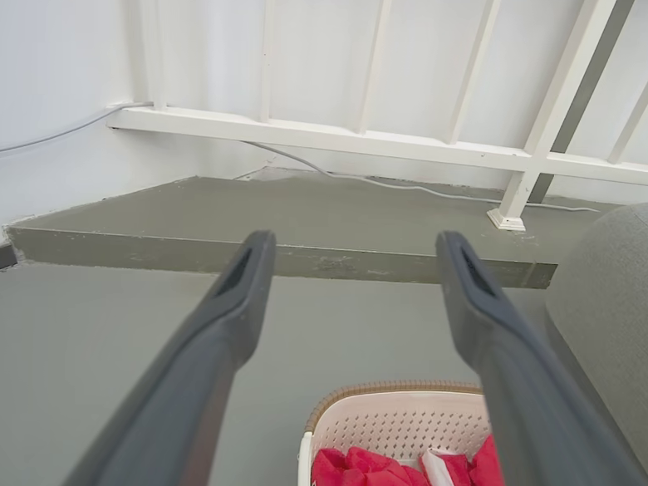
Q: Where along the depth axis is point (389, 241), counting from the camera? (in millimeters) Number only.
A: 840
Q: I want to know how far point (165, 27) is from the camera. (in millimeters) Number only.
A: 726
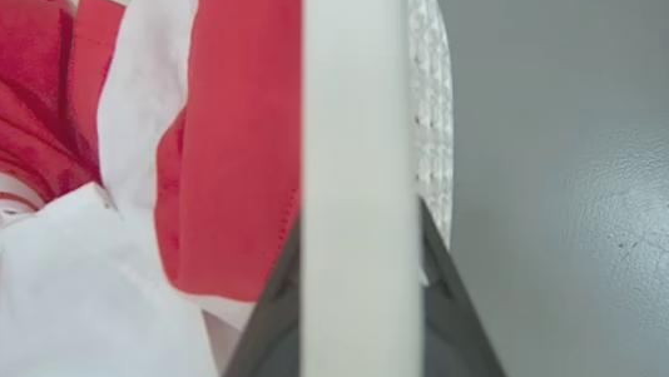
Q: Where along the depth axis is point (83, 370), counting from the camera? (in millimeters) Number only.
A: 171
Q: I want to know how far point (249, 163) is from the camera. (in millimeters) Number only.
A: 128
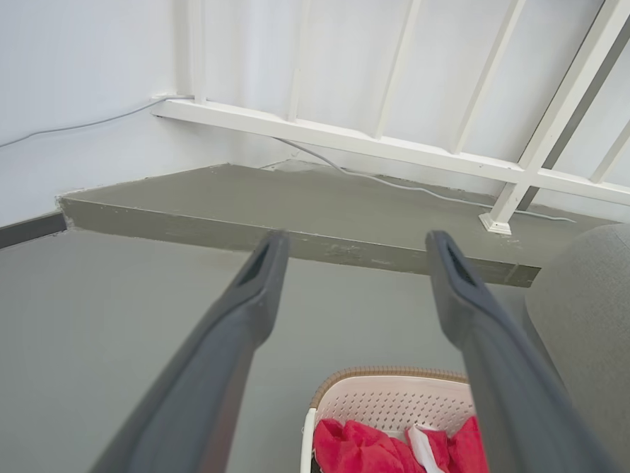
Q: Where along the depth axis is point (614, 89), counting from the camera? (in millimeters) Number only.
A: 839
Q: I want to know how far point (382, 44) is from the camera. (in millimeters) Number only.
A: 864
